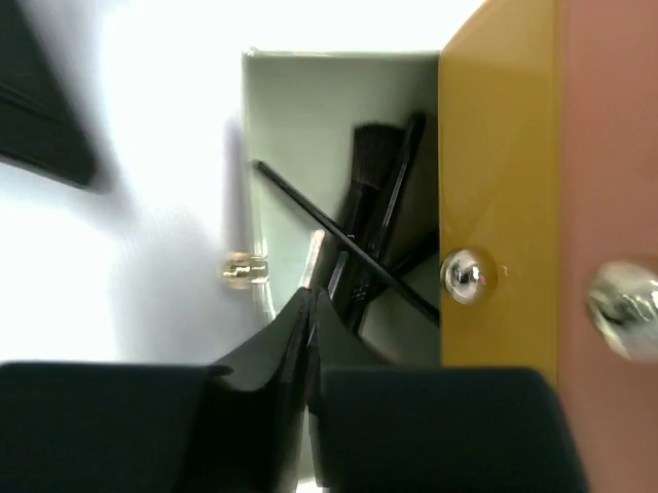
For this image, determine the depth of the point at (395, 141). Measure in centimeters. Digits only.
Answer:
24.2
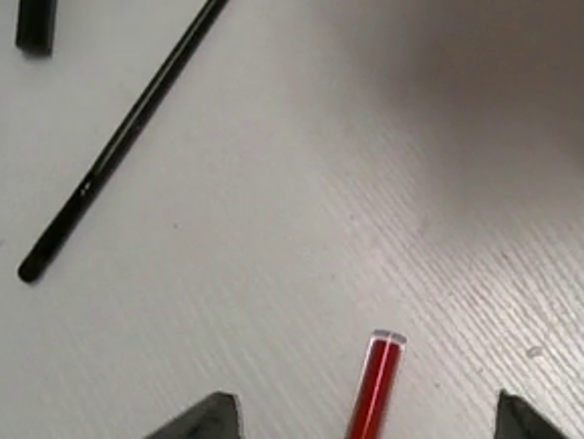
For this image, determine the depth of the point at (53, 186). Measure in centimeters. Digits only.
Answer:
34.5
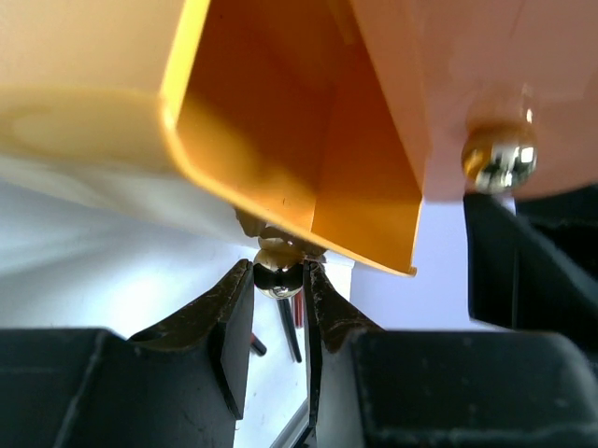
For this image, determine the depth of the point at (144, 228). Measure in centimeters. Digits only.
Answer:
25.3
